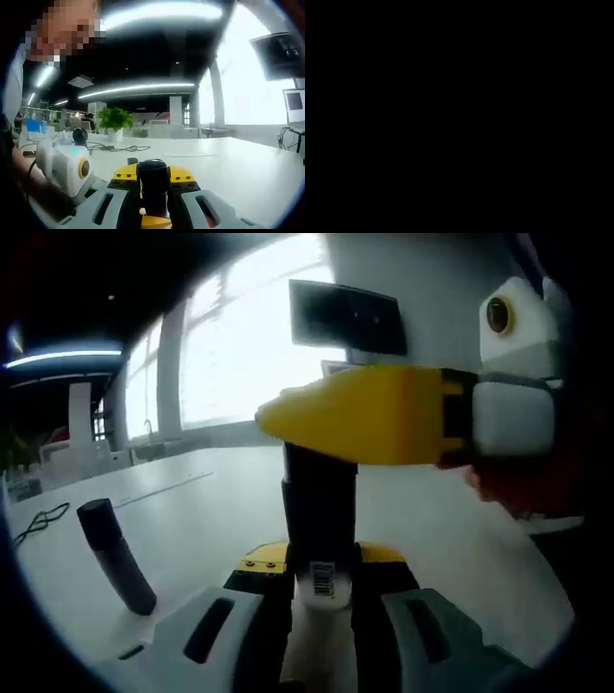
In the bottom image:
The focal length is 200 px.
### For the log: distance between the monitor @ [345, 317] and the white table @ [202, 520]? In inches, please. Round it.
About 38 inches, straight-line.

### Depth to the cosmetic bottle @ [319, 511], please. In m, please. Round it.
Around 0.08 metres.

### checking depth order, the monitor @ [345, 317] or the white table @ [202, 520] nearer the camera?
Going with the white table.

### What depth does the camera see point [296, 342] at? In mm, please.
It's roughly 771 millimetres from the lens.

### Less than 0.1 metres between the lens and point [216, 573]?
no

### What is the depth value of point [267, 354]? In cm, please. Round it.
135 centimetres from the camera.

